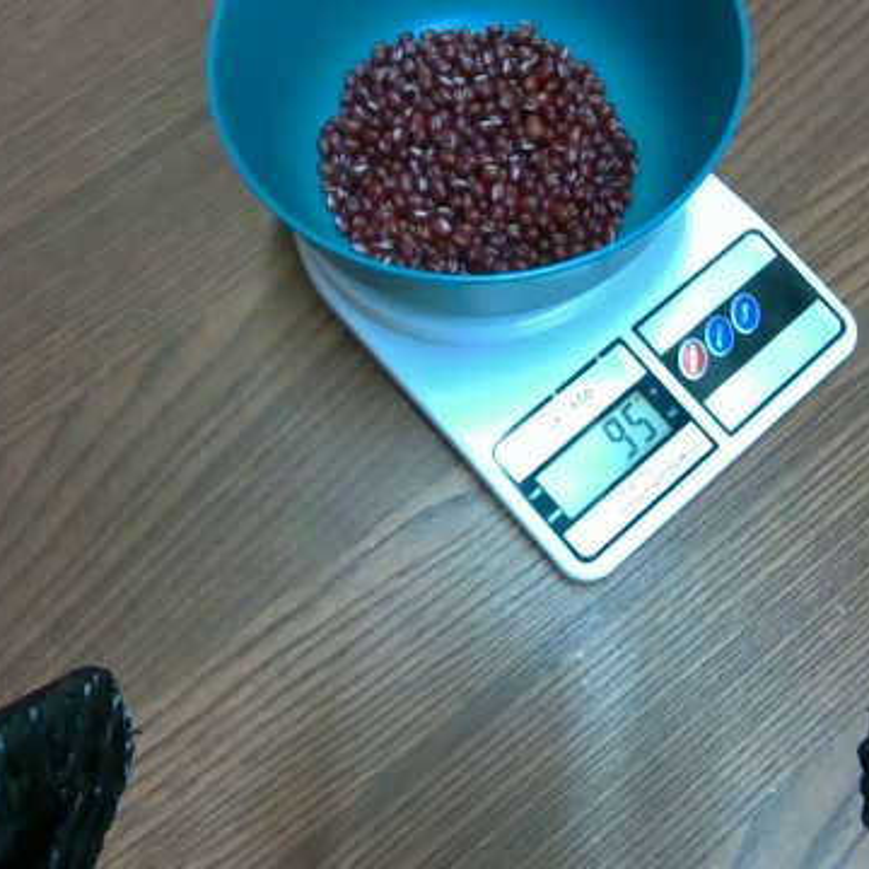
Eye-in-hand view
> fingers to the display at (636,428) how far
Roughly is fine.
Close to 0.20 m.
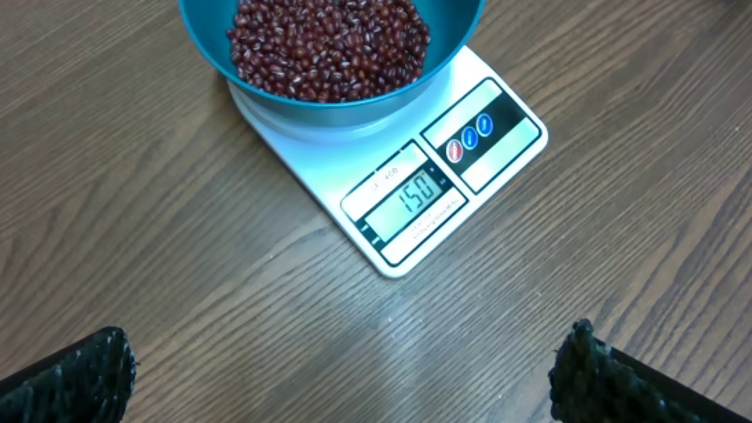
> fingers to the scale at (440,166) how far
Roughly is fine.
Close to 0.22 m.
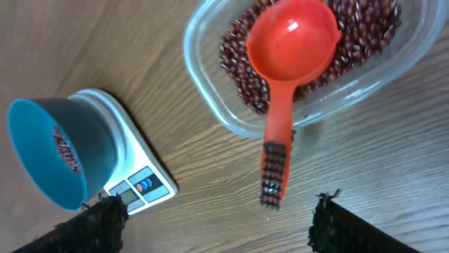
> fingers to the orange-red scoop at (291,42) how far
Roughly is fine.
Close to 0.14 m.
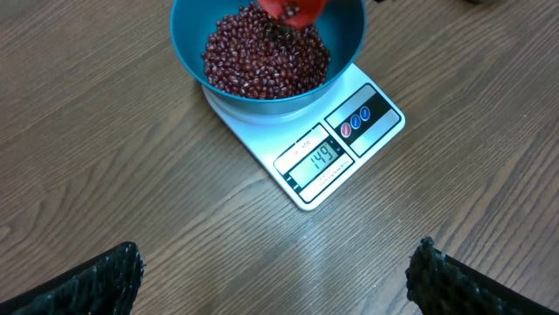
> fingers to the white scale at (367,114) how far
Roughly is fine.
Close to 0.24 m.
